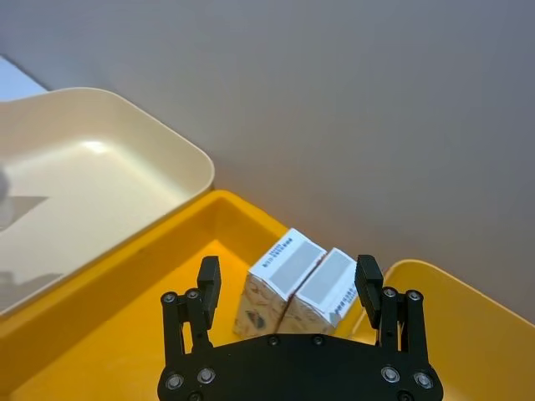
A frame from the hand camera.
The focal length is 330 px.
Q: Hey, how wide's the white carton at (281, 271), in metres? Leave out the unit.
A: 0.034
Q: The white carton at (281, 271) is how far from the camera, in metres? Leave out the unit.
A: 0.242
Q: longest dimension the white carton at (281, 271)
I need it in metres. Leave out the unit.
A: 0.106
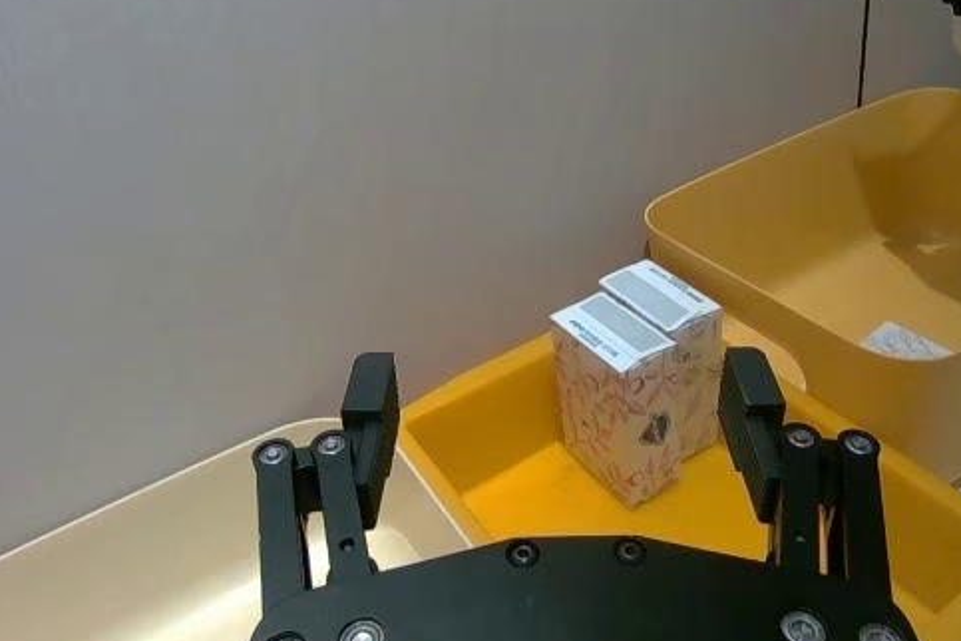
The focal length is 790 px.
Q: The white carton at (617, 369) is how far from the camera, in metres? Leave out the unit.
A: 0.374
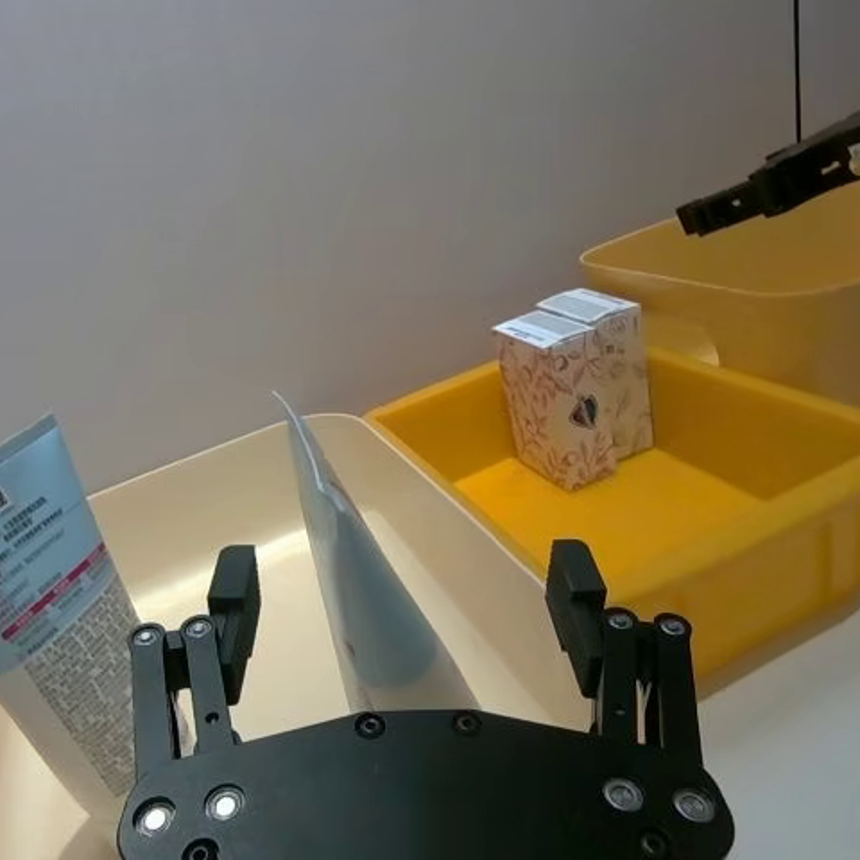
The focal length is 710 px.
Q: The tube at (0, 554) is how far from the camera, in metres? Leave out the unit.
A: 0.238
